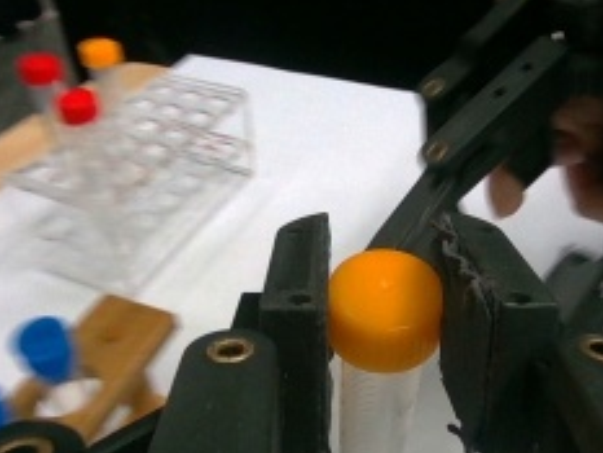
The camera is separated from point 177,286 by 36 cm.
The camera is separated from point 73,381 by 19 cm.
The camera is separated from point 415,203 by 15 cm.
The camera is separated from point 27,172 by 35 cm.
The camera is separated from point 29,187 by 33 cm.
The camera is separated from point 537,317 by 7 cm.
